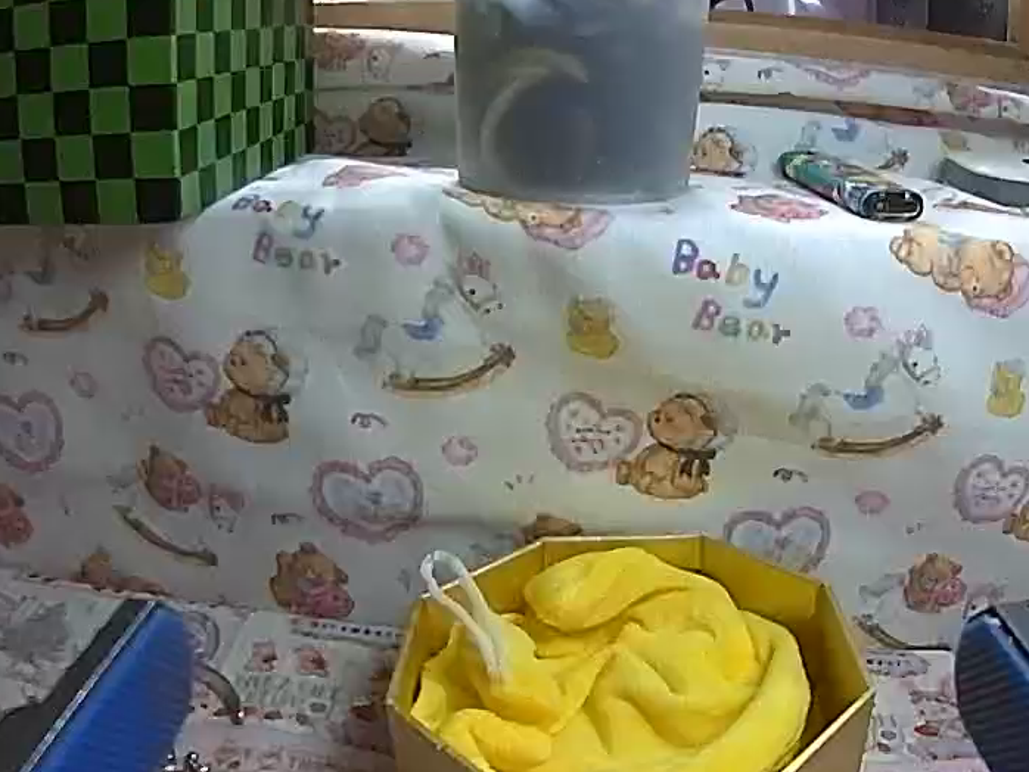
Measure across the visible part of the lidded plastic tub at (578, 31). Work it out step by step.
Actual span ≈ 7.7 cm
Edge pixels: (454, 23), (704, 33)
Span in the image = sqrt((704 - 454)^2 + (33 - 23)^2) = 250 px
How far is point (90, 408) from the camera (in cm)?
27.7
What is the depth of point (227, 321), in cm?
26.4
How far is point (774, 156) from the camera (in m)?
0.345
